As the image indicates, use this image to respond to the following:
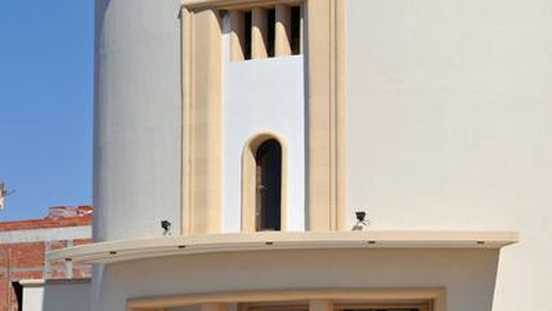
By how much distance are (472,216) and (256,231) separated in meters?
4.01

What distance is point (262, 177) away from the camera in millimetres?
29614

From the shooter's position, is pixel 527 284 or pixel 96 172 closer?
pixel 527 284

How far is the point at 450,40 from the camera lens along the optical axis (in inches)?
1111

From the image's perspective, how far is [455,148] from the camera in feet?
92.0

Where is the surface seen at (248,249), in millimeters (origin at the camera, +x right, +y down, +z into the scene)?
(-492, 1673, 28086)

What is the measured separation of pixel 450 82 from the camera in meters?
28.1

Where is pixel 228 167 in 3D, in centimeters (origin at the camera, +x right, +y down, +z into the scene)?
(-88, 23, 2964)

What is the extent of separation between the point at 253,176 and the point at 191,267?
2.05 metres

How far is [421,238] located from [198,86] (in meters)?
5.54

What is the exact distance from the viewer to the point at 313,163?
93.6ft

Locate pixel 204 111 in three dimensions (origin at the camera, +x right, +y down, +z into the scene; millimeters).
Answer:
(-1351, -832, 29657)

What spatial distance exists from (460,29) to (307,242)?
4750 millimetres

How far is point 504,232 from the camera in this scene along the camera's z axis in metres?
27.4

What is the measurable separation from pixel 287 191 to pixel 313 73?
7.24 feet

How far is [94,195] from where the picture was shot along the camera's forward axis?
33.0m

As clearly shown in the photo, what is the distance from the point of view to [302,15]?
96.1ft

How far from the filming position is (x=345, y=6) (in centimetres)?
2864

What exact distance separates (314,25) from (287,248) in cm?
417
